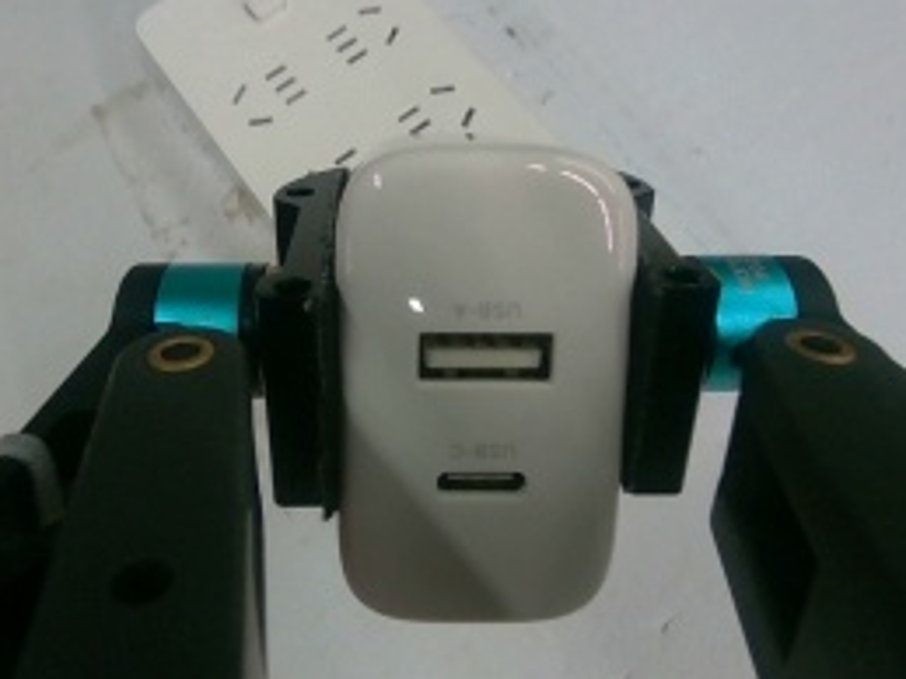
On a slide of this picture viewed from its reverse side, which way from the white charger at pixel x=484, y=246 is the power strip, right or left?
=> right
Tapping the power strip on its right edge sends it which way, toward the centre or away from the centre of the image?
=> away from the centre
A scan reads the image's pixels row by row starting from the bottom. Which does it reach first, the power strip or the white charger?
=> the white charger
